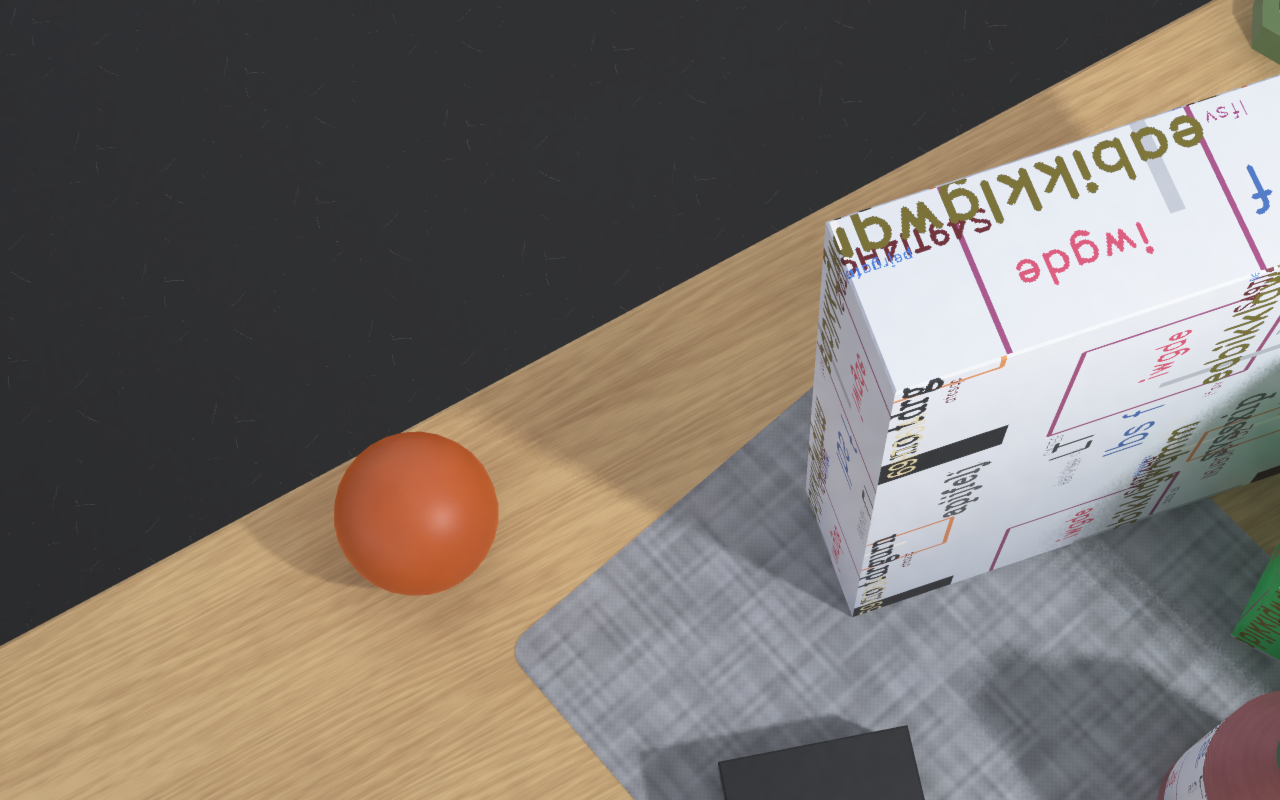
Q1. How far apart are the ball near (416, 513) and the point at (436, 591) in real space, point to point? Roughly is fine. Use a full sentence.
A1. A straight line from the ball near (416, 513) to the point at (436, 591) would be 4 centimetres long.

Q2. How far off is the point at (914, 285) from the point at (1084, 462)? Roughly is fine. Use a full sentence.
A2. As the crow flies, the point at (1084, 462) to the point at (914, 285) is 16 centimetres.

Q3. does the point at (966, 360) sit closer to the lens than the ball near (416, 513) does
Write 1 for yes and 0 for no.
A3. 1

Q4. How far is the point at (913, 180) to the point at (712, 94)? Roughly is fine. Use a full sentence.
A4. The distance of the point at (913, 180) from the point at (712, 94) is about 93 centimetres.

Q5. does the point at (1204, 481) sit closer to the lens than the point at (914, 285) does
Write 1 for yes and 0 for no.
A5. 0

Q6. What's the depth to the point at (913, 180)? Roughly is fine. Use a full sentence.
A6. Measured from the camera, the point at (913, 180) is 89 centimetres away.

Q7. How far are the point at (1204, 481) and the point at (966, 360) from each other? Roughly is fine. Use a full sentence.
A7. The distance of the point at (1204, 481) from the point at (966, 360) is about 27 centimetres.

